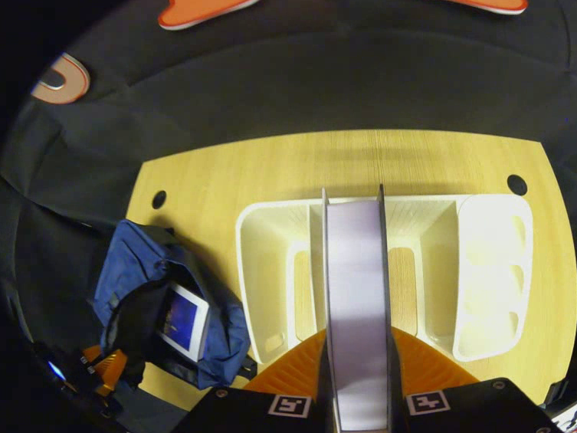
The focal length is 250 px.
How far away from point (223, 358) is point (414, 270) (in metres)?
0.382

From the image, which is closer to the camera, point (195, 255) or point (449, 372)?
point (449, 372)

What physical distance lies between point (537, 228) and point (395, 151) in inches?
12.85

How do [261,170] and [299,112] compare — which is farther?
[261,170]

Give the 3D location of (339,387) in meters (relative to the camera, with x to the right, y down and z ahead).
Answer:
(0.021, 0.109, 0.106)

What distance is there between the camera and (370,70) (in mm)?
240

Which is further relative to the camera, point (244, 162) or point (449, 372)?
point (244, 162)

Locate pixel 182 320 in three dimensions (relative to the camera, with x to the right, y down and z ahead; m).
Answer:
(-0.205, 0.203, 0.382)

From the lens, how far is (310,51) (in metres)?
0.219

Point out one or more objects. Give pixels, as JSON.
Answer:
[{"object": "white bookshelf", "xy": [496, 276]}]

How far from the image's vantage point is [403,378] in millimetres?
72

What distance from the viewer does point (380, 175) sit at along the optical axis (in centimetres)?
40.3

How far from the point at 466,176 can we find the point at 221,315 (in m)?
0.509

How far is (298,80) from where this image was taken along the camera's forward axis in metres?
0.279

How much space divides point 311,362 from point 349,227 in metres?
0.088

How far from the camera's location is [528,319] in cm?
23.5

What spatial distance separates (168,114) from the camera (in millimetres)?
375

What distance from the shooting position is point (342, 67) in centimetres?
24.3
